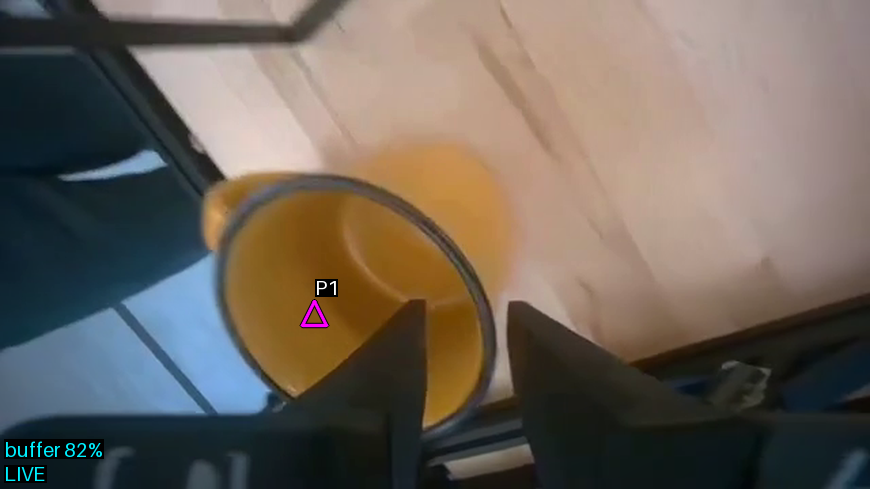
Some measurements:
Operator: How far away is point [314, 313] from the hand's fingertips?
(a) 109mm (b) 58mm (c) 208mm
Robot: a
